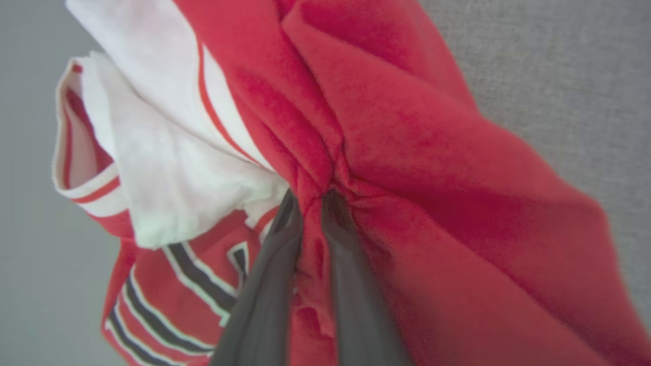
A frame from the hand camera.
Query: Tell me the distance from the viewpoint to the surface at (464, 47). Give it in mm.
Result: The depth is 113 mm.
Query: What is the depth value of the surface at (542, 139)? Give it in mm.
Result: 110 mm, roughly.
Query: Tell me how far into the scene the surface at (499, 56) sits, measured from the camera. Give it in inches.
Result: 4.3 in from the camera.
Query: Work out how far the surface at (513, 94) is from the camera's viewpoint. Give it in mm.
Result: The surface at (513, 94) sits about 111 mm away.
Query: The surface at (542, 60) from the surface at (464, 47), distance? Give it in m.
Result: They're about 0.033 m apart.
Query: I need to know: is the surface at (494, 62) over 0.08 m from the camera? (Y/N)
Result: Y
